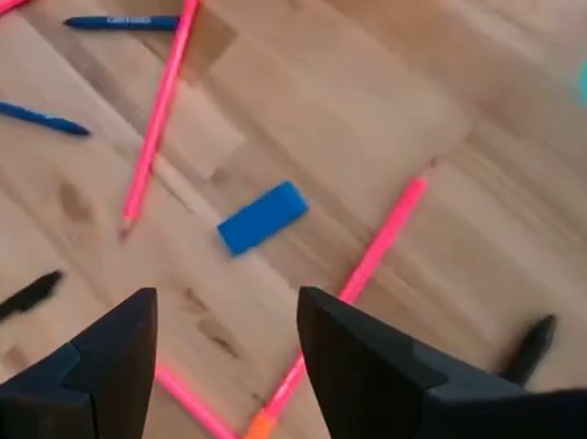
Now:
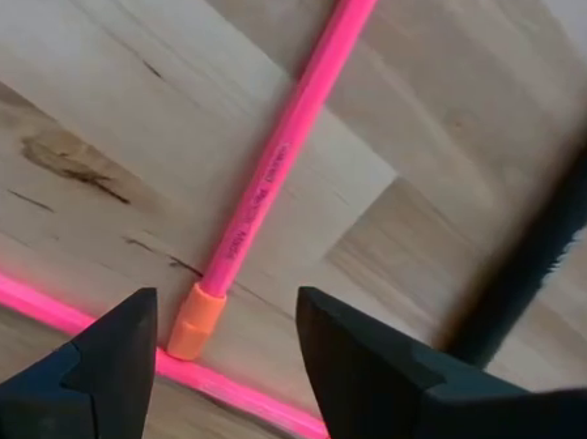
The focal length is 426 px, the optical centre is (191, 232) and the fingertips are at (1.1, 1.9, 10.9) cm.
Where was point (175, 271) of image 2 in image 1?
[253, 398]
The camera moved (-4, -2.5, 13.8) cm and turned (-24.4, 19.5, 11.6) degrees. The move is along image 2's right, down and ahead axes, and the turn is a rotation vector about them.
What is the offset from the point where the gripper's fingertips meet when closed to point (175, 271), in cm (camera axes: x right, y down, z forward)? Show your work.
In image 1: (253, 398)
Lens distortion: too large to triangulate
Estimated depth ≈ 12.6 cm
Right of the camera = (x - centre x) · depth / focal length = (175 - 191) · 12.6 / 426 = -0.5 cm
Down from the camera = (y - centre y) · depth / focal length = (271 - 232) · 12.6 / 426 = 1.2 cm
Offset = (right, down, depth) - fingertips = (-0.5, 1.2, 12.6) - (1.1, 1.9, 10.9) = (-1.6, -0.7, 1.7) cm
Would closing now pinch that exact spot? no
